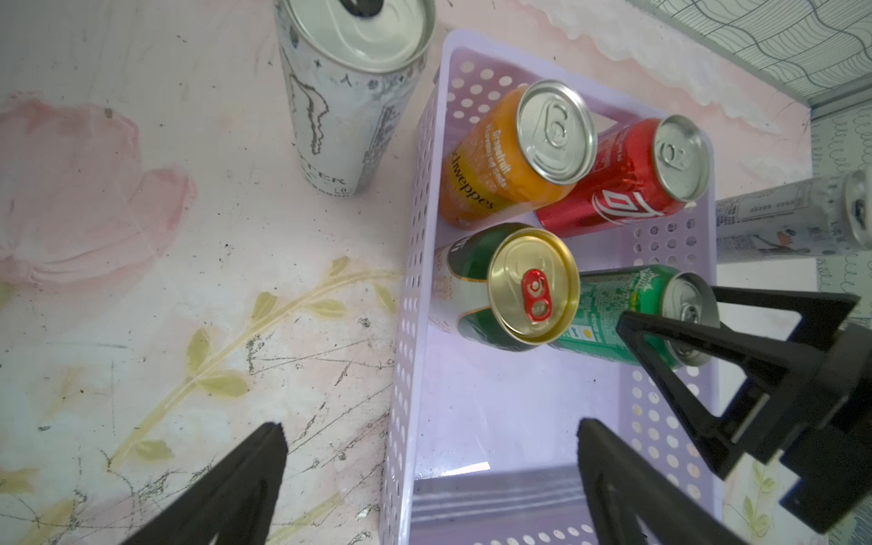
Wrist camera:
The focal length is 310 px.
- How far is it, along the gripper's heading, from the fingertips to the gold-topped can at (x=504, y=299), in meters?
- 0.063 meters
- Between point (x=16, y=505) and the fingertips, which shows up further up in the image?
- The fingertips
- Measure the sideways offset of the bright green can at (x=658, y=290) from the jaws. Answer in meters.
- Right: 0.140 meters
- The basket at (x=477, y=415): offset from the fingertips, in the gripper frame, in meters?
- Right: 0.040 meters, down: 0.135 meters, forward: 0.116 meters
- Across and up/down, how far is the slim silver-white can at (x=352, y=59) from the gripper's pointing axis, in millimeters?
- Left: 26 millimeters, up: 99 millimeters
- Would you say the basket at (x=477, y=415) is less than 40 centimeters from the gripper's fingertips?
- Yes
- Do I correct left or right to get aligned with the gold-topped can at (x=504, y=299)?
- Right
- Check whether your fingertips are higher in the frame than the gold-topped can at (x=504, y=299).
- No
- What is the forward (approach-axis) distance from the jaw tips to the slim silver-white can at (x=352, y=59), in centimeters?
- 5.8 centimeters
